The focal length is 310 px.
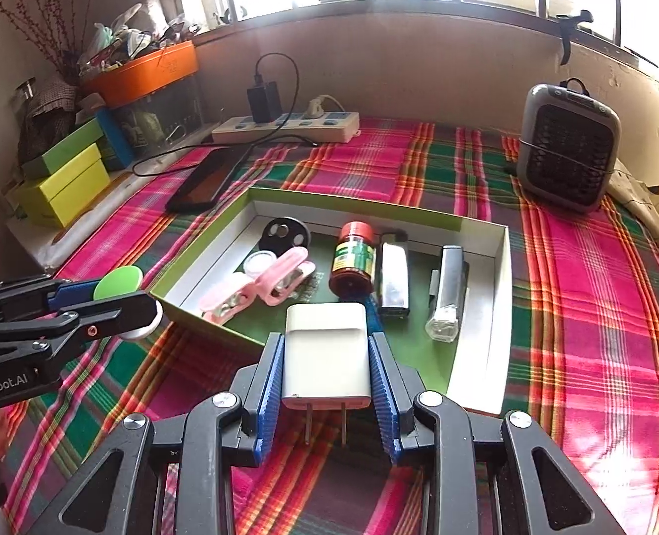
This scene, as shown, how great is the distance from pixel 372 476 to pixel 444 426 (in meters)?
0.103

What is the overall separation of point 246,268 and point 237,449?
17.7cm

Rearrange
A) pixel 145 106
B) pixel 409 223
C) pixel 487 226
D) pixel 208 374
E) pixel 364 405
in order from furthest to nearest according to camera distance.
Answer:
pixel 145 106 > pixel 409 223 > pixel 487 226 > pixel 208 374 > pixel 364 405

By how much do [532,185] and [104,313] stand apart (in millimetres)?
392

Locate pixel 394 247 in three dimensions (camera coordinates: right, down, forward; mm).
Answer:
(51, -16, 238)

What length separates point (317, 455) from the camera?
0.150m

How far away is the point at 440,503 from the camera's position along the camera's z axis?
0.146ft

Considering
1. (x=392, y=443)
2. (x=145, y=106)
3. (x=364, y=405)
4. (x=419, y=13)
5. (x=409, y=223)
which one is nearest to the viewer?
(x=392, y=443)

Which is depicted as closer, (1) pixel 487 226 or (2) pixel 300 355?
(2) pixel 300 355

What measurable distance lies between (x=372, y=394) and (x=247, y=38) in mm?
622

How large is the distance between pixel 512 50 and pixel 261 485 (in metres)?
0.573

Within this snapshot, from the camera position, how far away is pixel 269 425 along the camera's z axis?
7.9cm

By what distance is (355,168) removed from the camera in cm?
36.0

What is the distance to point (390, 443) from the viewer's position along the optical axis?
0.237 feet

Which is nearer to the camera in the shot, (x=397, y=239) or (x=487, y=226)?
(x=487, y=226)

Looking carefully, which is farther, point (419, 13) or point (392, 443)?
point (419, 13)

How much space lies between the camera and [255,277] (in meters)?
0.224

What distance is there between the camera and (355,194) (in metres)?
0.321

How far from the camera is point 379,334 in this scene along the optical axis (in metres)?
0.116

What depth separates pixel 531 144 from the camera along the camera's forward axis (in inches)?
10.02

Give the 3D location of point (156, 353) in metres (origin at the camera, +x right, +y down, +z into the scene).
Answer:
(-0.137, 0.069, 0.206)

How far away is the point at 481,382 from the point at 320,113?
43.8cm

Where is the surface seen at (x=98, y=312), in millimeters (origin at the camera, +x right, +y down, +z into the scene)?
(-109, 22, 113)
